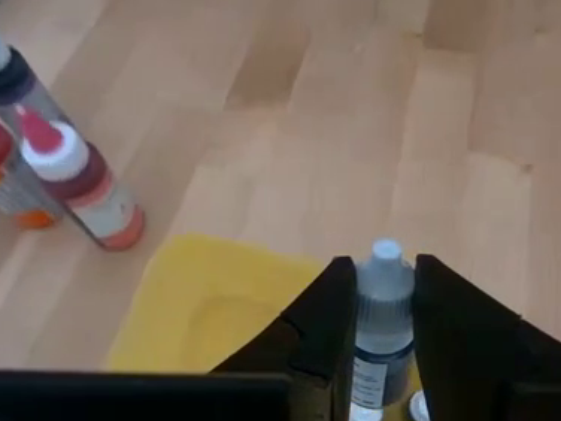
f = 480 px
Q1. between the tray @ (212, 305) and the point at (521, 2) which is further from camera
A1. The point at (521, 2).

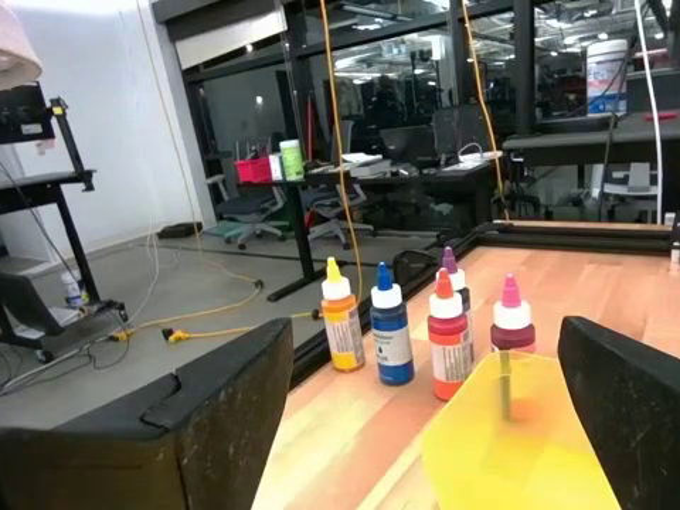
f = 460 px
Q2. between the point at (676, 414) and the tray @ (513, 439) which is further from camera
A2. The tray @ (513, 439).

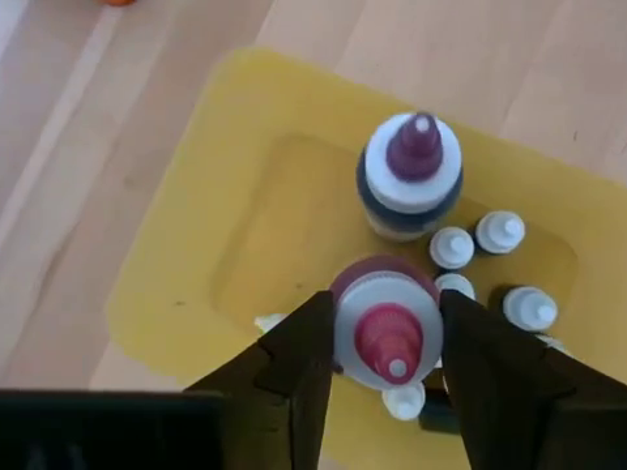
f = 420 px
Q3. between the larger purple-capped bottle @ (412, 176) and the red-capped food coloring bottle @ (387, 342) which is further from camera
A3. The larger purple-capped bottle.

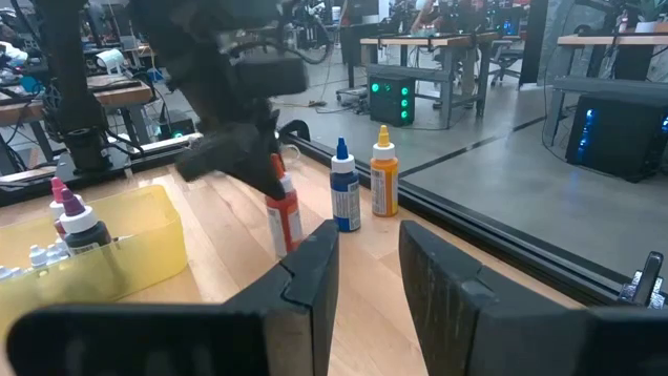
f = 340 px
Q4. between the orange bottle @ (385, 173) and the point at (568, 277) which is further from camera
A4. The orange bottle @ (385, 173).

